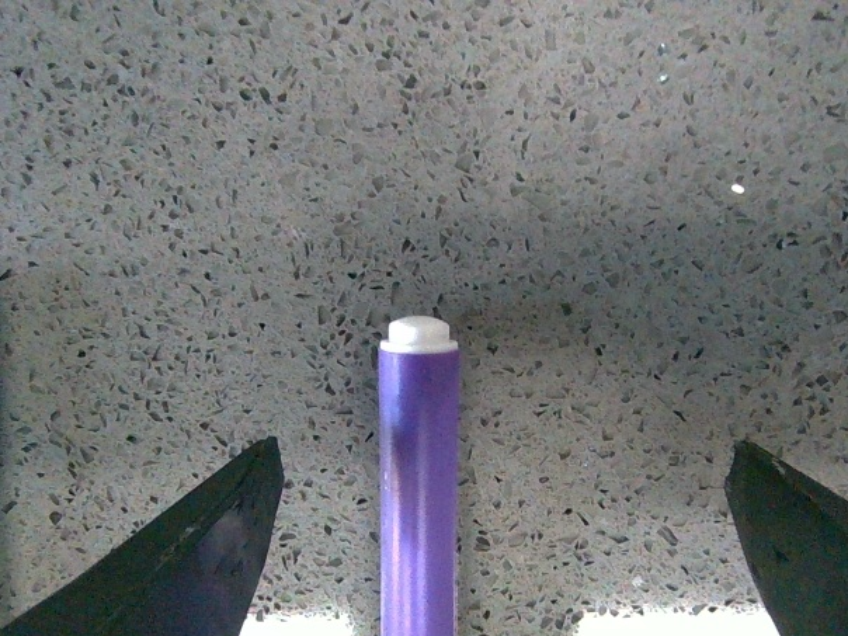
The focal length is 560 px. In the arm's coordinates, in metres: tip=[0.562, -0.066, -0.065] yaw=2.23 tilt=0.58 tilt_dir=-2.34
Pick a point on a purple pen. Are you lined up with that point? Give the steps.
Purple pen: at (419, 379)
Where the gripper would land: (497, 452)
Error right in the picture ~ -0.014 m
Error up in the picture ~ 0.015 m
Picture right, in the arm's axes = (cos(yaw), sin(yaw)) = (cos(2.23), sin(2.23)) = (-0.612, 0.790)
Picture up, in the arm's axes = (-sin(yaw), cos(yaw)) = (-0.790, -0.612)
Move = error right * picture right + error up * picture up = -0.014 * (-0.612, 0.790) + 0.015 * (-0.790, -0.612) = (-0.003, -0.020) m
Goal = tip + move = (0.562, -0.066) + (-0.003, -0.020) = (0.559, -0.086) m
Distance to move = sqrt((-0.003)**2 + (-0.020)**2) = 0.02022 m
Lined up (within 0.02 m)? 0.02022 >= 0.02, so no
